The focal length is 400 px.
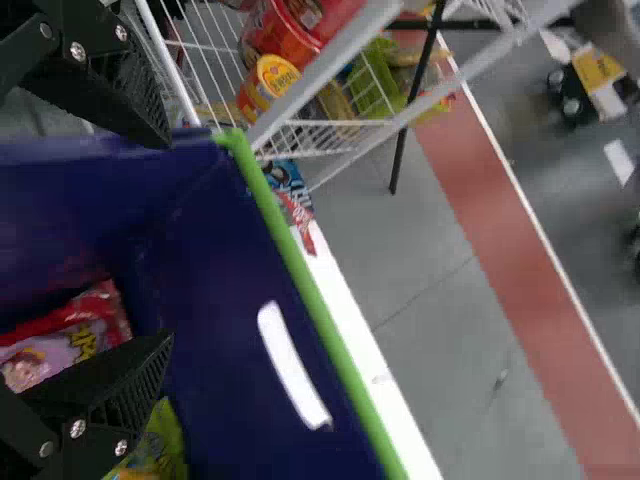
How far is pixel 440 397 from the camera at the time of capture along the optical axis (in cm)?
115.2

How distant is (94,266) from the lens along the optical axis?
1.225 feet

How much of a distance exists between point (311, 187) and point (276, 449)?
0.432 meters

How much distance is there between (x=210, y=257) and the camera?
1.114ft

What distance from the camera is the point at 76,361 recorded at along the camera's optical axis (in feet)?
1.252

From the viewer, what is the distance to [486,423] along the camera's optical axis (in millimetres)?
1236

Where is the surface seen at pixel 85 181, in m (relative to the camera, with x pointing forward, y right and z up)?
(0.234, -0.143, 0.034)

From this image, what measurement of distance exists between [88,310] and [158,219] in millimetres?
150

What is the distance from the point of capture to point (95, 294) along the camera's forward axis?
0.427m

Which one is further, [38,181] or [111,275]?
[111,275]

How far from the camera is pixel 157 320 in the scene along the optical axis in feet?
1.393

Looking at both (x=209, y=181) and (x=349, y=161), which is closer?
(x=209, y=181)

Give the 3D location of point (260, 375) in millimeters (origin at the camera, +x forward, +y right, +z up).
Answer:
(336, -55, -118)

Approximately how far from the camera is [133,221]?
0.329m

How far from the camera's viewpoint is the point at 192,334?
0.390 metres

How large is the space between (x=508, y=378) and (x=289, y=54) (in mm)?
1360

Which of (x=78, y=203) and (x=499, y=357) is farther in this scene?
(x=499, y=357)

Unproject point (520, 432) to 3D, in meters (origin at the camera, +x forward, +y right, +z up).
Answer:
(1.330, 0.667, -0.666)

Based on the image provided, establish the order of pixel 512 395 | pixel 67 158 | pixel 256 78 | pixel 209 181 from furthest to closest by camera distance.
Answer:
pixel 512 395, pixel 256 78, pixel 209 181, pixel 67 158

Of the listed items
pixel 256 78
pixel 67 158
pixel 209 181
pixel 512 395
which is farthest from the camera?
pixel 512 395

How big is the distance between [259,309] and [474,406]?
1156 millimetres

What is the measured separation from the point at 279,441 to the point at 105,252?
0.231 meters

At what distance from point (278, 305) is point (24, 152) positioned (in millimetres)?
182
